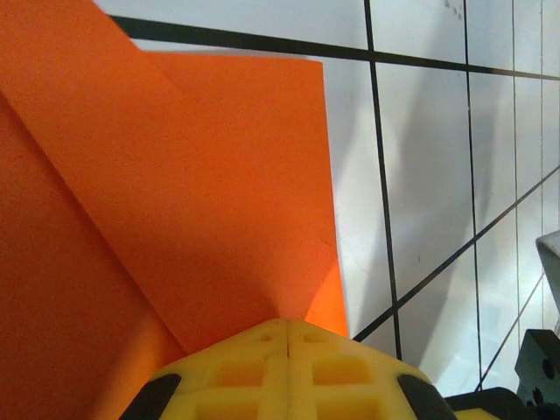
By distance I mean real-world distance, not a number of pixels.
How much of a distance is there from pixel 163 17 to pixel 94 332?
0.211 ft

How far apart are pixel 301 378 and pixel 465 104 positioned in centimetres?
18.7

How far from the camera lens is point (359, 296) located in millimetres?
126

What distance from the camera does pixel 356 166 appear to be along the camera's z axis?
121mm

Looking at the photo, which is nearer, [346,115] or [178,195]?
[178,195]

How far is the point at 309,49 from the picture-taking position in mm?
103

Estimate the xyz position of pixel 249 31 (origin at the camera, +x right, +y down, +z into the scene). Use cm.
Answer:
(-0.7, -4.6, 8.8)

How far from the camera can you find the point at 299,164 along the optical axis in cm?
9.6

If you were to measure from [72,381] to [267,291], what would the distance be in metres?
0.045

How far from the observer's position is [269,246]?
0.088 meters

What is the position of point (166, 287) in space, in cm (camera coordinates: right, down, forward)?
(-2.3, 1.6, 7.1)

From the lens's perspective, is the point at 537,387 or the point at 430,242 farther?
the point at 430,242

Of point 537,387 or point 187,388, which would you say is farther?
point 537,387

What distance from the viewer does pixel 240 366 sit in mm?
71

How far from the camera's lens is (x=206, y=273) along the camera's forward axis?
0.077 m

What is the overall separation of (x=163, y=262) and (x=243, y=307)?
0.078 ft

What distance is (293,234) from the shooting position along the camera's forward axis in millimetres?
94

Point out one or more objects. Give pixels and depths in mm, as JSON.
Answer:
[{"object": "orange paper", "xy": [201, 192], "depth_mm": 75}]
